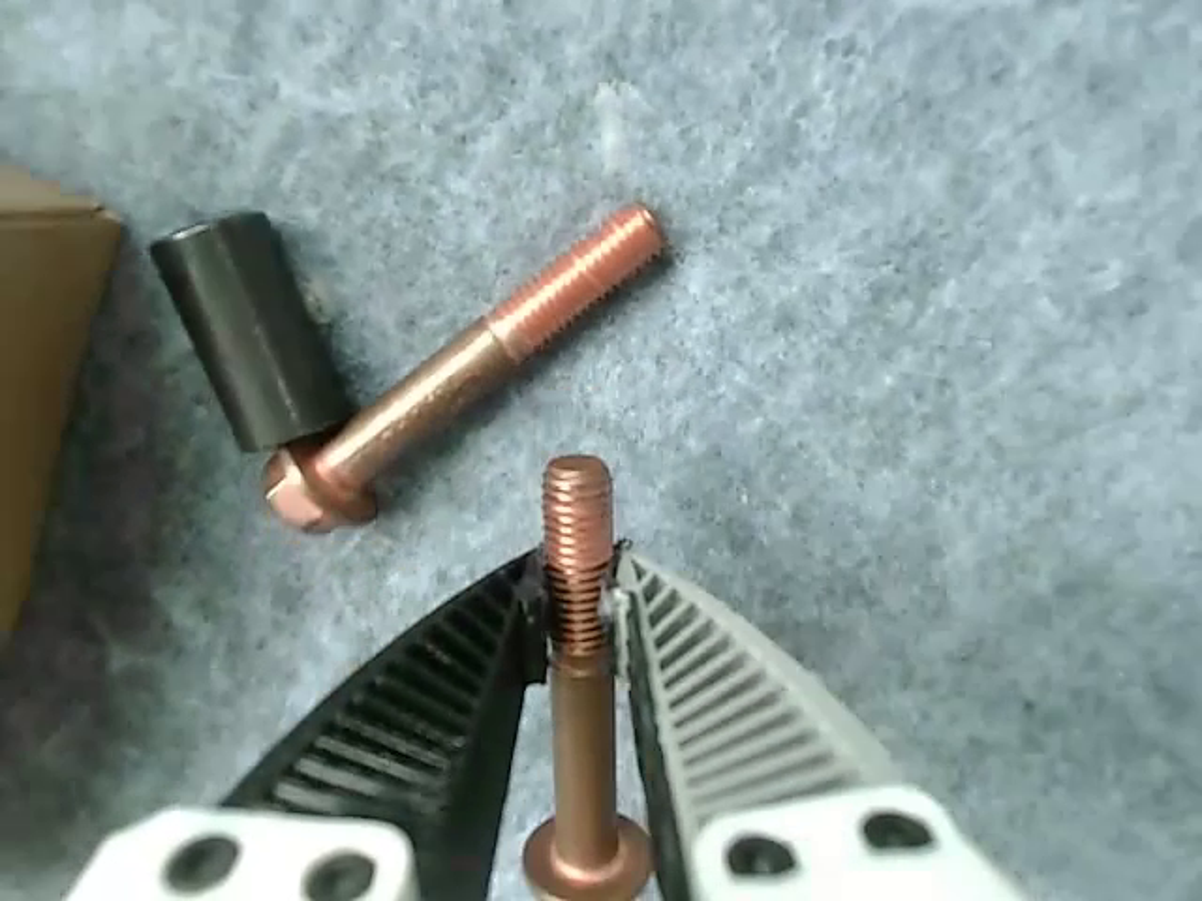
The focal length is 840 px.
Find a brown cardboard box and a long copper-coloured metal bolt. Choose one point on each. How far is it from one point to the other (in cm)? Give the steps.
Brown cardboard box: at (57, 235), depth ≈ 12.2 cm
Long copper-coloured metal bolt: at (314, 479), depth ≈ 13.3 cm
Gap in the image plane ≈ 4.9 cm
Depth gap = 13.3 - 12.2 = 1.1 cm
Distance = √(gap in the image plane² + depth gap²) = √(4.9² + 1.1²) = 5.0 cm
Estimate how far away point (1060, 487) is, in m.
0.14
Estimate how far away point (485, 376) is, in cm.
13.2
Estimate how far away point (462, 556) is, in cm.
15.1
